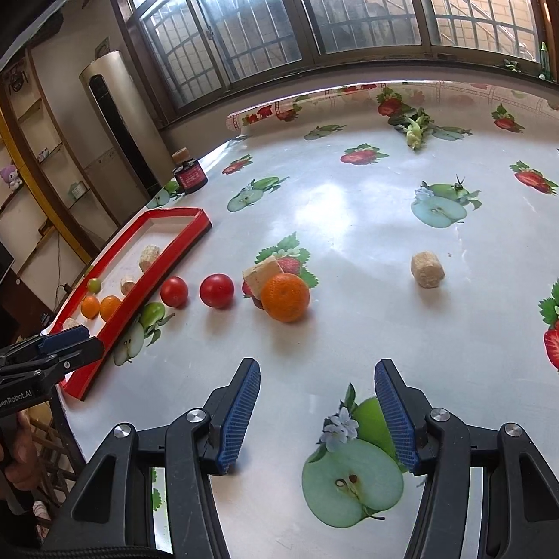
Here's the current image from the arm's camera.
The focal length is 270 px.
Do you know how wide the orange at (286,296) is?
Best guess: 36 mm.

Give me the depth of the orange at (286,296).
I'd estimate 189 mm.

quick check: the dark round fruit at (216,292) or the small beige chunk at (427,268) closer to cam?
The small beige chunk is nearer the lens.

